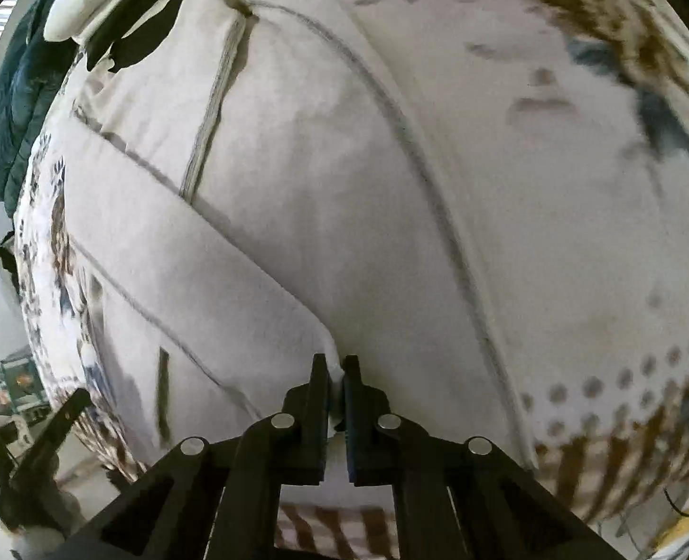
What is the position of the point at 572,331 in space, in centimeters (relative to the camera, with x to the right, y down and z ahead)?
(8.8, 1.9, 8.6)

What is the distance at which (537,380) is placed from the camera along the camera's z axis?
0.305 ft

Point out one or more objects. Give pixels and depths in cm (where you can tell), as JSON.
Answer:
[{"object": "pale beige garment", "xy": [319, 194], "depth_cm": 10.3}, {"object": "dark green blanket", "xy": [20, 108]}]

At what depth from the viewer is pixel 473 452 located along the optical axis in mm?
60

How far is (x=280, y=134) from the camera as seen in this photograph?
101mm

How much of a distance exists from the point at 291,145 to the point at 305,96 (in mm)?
28

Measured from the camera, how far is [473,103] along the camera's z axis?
0.081 metres

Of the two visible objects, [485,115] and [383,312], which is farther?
[383,312]

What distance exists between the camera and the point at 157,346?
0.454ft

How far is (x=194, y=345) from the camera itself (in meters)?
0.127

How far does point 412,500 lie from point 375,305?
7.3 cm

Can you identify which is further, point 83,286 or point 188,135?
point 83,286

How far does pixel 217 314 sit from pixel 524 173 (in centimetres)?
13.5

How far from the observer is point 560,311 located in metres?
0.087

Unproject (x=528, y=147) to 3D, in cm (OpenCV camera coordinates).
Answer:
(6.3, -4.5, 7.8)

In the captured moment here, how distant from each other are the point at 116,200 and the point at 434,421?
0.204m

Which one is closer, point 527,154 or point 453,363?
point 527,154

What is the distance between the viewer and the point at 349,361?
10.3 centimetres
